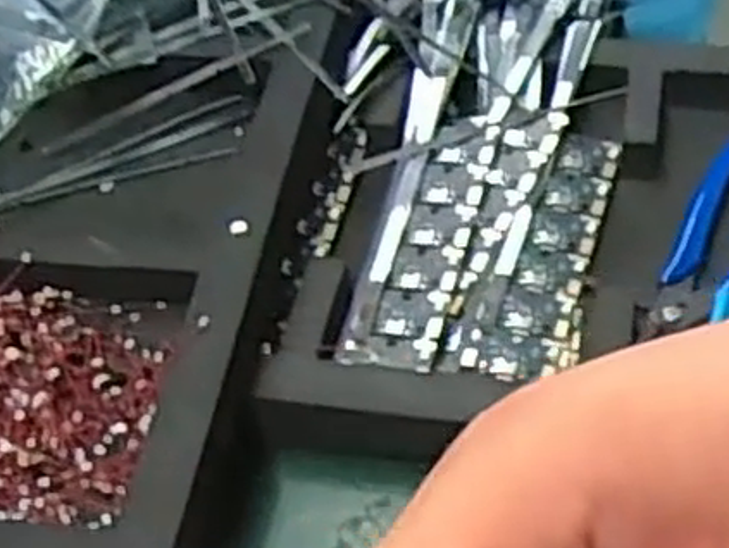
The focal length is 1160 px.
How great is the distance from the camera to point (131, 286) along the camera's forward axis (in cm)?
43.7

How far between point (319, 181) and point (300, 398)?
118 mm

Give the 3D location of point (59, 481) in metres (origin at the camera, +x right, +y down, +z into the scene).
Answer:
(-0.099, 0.068, 0.393)

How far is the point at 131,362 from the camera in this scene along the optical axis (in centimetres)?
42.2

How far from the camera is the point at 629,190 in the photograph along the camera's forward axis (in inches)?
19.50

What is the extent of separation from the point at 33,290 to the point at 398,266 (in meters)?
0.138

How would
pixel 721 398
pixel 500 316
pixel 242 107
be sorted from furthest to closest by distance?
pixel 242 107, pixel 500 316, pixel 721 398

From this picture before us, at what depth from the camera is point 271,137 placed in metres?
0.463

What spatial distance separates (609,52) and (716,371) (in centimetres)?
37.3

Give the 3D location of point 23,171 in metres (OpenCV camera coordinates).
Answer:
(-0.139, -0.042, 0.491)

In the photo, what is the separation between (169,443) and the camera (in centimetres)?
39.3

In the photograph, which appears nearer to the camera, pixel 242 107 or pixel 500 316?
pixel 500 316

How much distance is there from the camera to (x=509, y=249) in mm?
468

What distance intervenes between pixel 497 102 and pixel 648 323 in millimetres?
128

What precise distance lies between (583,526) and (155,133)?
1.196 ft

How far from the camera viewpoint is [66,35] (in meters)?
0.502

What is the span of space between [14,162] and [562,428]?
372 mm

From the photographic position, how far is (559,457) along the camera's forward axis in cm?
16.6

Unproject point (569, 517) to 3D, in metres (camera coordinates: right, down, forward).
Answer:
(0.029, 0.034, 0.163)

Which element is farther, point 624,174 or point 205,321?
point 624,174

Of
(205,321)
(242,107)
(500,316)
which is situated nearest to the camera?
(205,321)

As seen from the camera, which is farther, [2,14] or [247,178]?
[2,14]

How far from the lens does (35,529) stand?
0.377 m
